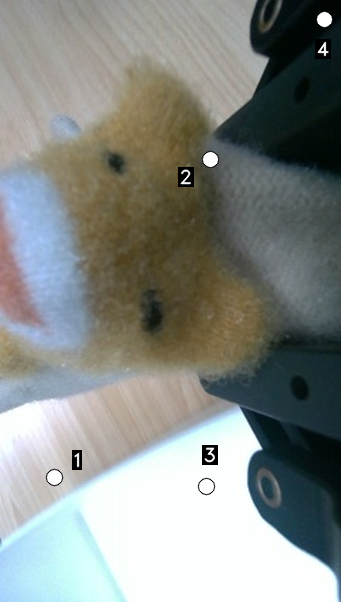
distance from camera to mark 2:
6.1 centimeters
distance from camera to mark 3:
23.9 centimeters
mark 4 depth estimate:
5.8 centimeters
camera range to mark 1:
29.4 centimeters
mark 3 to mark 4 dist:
26.8 centimeters
